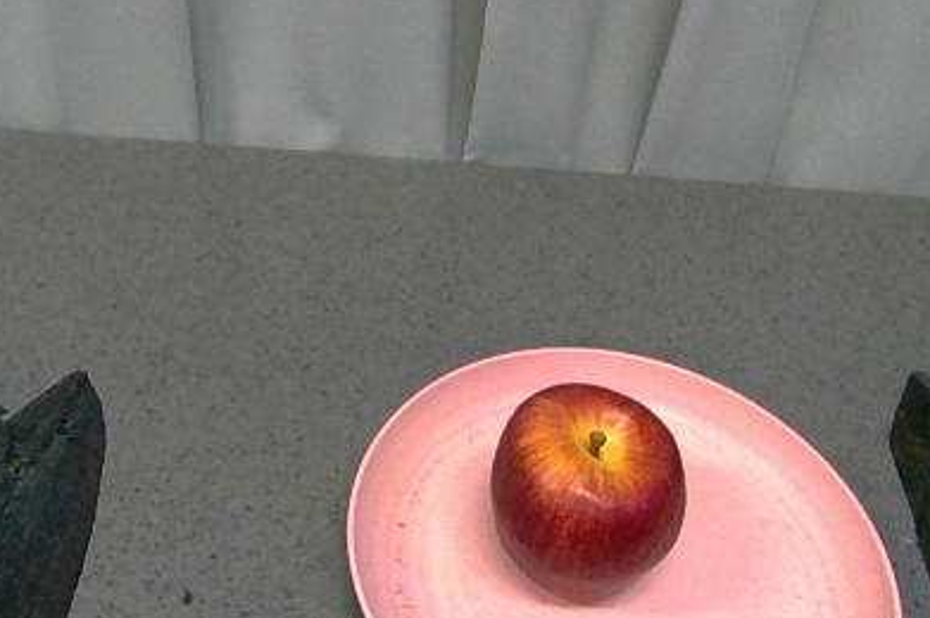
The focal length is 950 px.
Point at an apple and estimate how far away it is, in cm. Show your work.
Pixel: (588, 483)
Endpoints: (588, 383), (588, 600)
Size in the image = 600 - 383 = 217 px
Actual size ~ 8.5 cm
Depth = focal length * actual size / size in the image = 950 * 8.5 / 217 = 37.2 cm
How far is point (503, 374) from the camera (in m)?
0.48
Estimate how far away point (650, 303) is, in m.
0.58
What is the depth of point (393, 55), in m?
0.68
